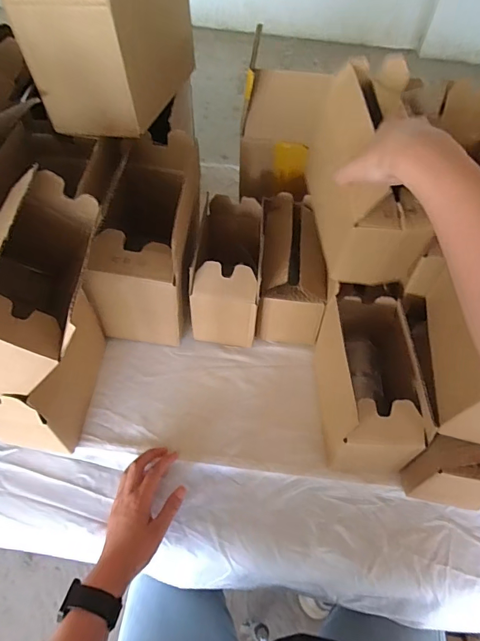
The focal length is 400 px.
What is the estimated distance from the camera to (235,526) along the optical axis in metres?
0.504

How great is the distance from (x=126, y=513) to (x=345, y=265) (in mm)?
386

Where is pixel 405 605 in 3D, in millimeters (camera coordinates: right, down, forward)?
(211, 362, 507)

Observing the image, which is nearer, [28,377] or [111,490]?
[28,377]

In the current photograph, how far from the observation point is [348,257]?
44.8cm

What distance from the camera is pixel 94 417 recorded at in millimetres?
570

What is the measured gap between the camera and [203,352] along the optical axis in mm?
636

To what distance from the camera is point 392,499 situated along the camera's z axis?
52.1 centimetres

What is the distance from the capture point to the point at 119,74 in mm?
498

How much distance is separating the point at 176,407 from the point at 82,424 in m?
0.132

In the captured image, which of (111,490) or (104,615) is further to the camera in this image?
(111,490)

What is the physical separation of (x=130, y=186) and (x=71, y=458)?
0.397m

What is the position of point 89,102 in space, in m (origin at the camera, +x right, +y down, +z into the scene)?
(-0.201, -0.290, 0.531)

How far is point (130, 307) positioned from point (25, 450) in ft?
0.783

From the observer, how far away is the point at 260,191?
2.323 ft

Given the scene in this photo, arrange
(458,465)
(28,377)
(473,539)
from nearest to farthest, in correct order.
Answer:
(28,377), (458,465), (473,539)

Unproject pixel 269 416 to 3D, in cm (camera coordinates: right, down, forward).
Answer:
(4.3, 13.8, 57.5)

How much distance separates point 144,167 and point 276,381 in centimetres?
38.3

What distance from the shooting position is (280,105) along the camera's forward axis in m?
0.606

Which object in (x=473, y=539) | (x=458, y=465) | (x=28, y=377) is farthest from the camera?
(x=473, y=539)

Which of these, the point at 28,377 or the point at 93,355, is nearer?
the point at 28,377

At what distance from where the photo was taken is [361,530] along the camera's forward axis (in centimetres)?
50.2

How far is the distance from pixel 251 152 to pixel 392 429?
0.472m
